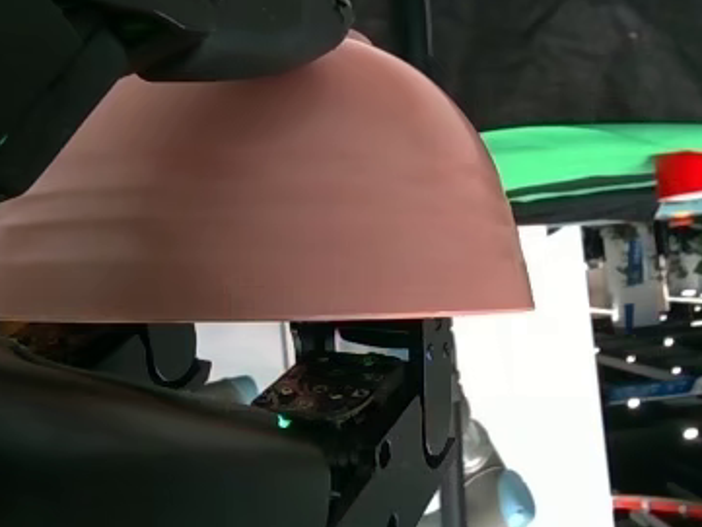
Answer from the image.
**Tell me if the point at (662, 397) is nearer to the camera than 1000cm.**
yes

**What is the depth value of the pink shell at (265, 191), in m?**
approximately 0.110m

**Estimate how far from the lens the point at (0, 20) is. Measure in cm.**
approximately 7.3cm

